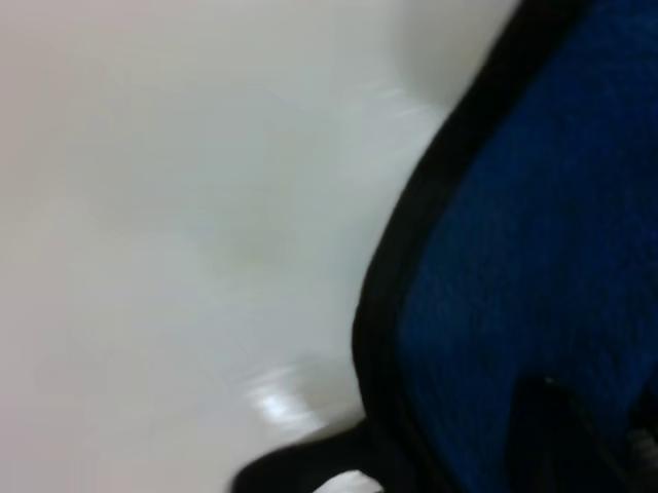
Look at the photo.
Distance of the spot at pixel (244, 375) from the lens? -> Approx. 14.9 cm
Where along the depth axis is the spot at pixel (204, 128), counting from the camera? -> Approx. 13.6 cm
Compute the depth of the spot at pixel (62, 88) in camera coordinates. -> Approx. 14.0 cm
Under 10 cm from the camera, the spot at pixel (555, 264)? True or false? -> False
Quick check: how far is the spot at pixel (204, 128) from the spot at pixel (313, 262)? -> Approx. 3.8 cm
